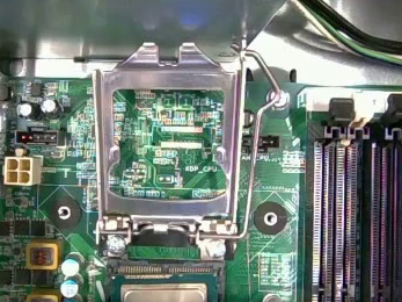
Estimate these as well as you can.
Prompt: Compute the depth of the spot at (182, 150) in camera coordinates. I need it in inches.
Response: 6.6

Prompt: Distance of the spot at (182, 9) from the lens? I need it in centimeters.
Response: 11.4

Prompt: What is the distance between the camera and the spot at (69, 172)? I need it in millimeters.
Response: 165

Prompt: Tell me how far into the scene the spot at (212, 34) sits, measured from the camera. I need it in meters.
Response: 0.137

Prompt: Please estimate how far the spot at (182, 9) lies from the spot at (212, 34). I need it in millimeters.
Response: 24

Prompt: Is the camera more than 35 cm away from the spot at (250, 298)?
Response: No.

